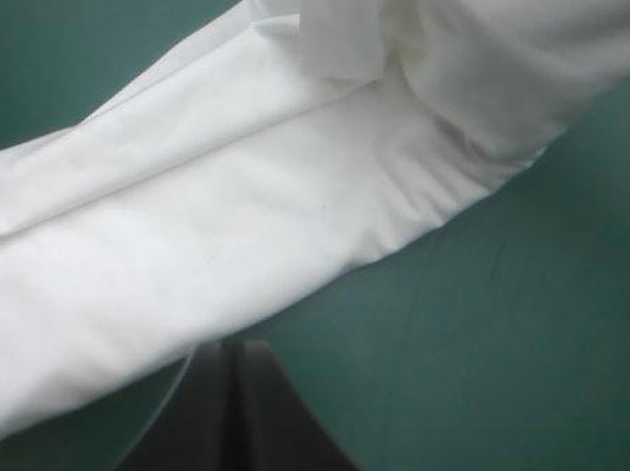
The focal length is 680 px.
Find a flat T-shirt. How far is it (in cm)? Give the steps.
Location: (168, 261)
Endpoints: (217, 18), (374, 262)
Span in the image = sqrt((374 - 217)**2 + (262 - 18)**2) = 290 px
Real span ~ 15.2 cm
Depth = focal length * real span / span in the image = 680 * 15.2 / 290 = 35.6 cm
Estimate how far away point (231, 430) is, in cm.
9.7
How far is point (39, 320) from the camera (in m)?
0.324
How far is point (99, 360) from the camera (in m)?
0.324
